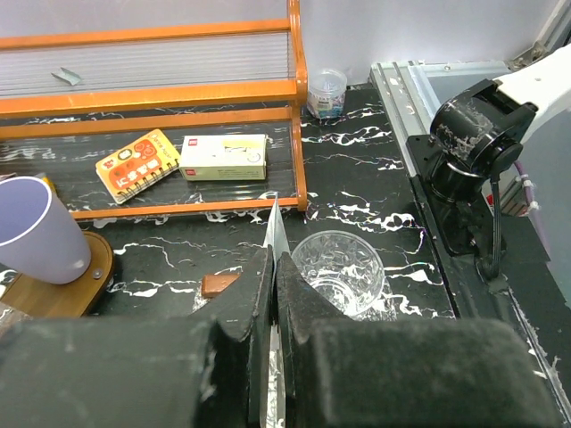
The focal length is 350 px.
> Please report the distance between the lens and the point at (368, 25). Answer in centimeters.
Maybe 57.1 cm.
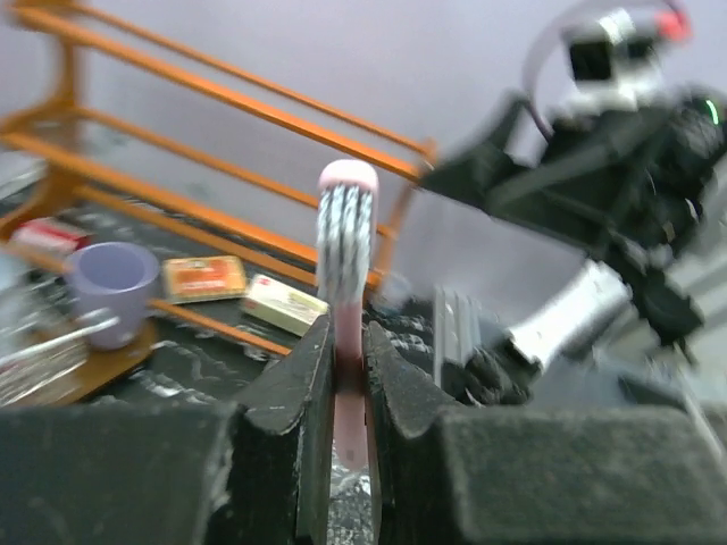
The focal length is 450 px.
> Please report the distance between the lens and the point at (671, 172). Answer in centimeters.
Maybe 33.6 cm.
